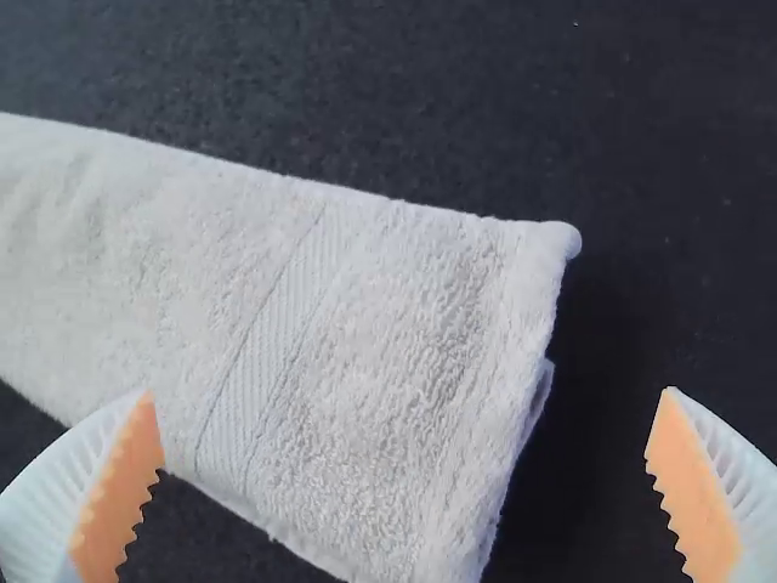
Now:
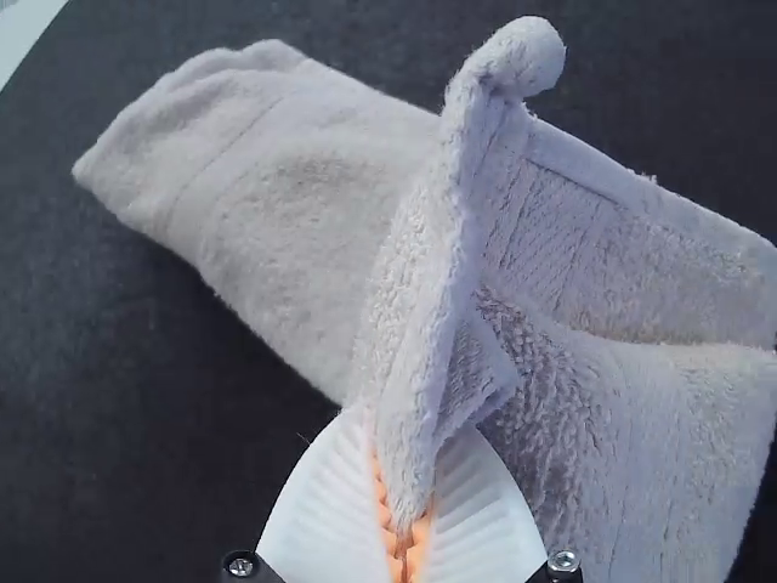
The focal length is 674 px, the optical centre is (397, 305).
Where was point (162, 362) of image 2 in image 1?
out of view
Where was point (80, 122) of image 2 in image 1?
out of view
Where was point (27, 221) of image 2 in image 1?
out of view
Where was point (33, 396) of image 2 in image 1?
out of view
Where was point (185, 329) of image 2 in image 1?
out of view
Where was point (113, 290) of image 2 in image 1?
out of view
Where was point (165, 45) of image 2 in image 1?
out of view
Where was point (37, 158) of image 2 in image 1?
out of view
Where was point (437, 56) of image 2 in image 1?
[47, 73]
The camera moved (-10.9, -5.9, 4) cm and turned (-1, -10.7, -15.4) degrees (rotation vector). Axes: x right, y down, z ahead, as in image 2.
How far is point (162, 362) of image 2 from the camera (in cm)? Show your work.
Same point in image 1: out of view, so can't triangulate
Depth by eye ≈ 27.0 cm
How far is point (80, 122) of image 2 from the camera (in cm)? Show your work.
Same point in image 1: out of view, so can't triangulate
Depth by eye ≈ 35.7 cm
